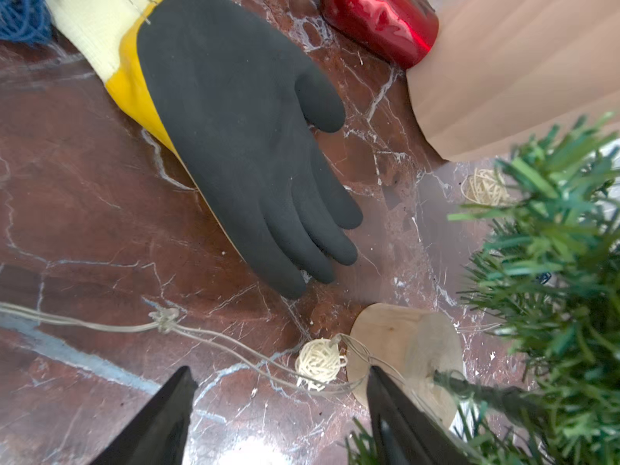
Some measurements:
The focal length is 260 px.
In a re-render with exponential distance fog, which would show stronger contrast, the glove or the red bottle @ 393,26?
the glove
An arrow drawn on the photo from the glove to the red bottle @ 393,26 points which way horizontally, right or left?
right
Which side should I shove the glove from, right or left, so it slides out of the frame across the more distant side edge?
left
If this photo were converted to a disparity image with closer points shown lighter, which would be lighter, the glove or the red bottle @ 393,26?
the glove
